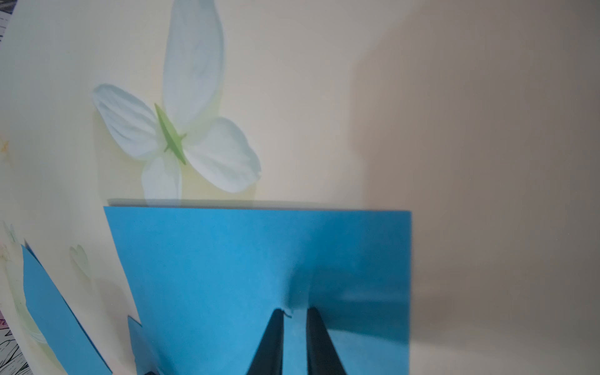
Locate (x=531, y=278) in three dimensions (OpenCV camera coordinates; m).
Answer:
(0.071, 0.023, 0.062)

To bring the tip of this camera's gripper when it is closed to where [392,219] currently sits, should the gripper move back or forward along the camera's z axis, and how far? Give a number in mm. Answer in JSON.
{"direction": "back", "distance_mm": 21}

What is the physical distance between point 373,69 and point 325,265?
0.228 feet

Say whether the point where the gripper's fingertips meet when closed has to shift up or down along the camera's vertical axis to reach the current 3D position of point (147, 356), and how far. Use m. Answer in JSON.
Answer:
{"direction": "down", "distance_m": 0.090}

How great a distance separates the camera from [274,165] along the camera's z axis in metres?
0.089

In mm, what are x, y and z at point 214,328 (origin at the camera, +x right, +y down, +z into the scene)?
(-53, 81, 137)

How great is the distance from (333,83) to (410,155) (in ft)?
0.111

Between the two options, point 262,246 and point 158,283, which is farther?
point 158,283

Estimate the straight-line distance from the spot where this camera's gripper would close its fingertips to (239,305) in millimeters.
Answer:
42

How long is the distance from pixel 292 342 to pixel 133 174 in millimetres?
135

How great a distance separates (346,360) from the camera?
0.098 meters

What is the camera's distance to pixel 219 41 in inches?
3.38

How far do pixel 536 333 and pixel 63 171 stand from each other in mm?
296

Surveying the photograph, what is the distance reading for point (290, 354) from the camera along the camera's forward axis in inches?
4.43

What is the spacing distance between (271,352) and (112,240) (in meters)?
0.171

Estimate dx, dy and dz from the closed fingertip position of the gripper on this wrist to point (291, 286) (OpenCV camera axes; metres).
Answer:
(-0.002, -0.010, 0.005)

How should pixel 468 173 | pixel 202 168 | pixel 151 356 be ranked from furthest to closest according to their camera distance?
pixel 151 356 > pixel 202 168 > pixel 468 173

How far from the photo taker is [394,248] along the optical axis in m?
0.076

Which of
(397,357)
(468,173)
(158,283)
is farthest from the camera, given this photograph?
(158,283)

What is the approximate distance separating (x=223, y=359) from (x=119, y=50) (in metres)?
0.186

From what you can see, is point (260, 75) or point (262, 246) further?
point (262, 246)

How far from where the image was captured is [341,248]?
0.084m

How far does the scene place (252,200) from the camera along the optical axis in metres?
0.099

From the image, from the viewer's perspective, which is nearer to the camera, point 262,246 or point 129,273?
point 262,246

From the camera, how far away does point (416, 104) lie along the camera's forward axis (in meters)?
0.063

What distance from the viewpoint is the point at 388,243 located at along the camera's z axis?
7.6 cm

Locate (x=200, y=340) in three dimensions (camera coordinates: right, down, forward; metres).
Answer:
(-0.067, 0.096, 0.149)
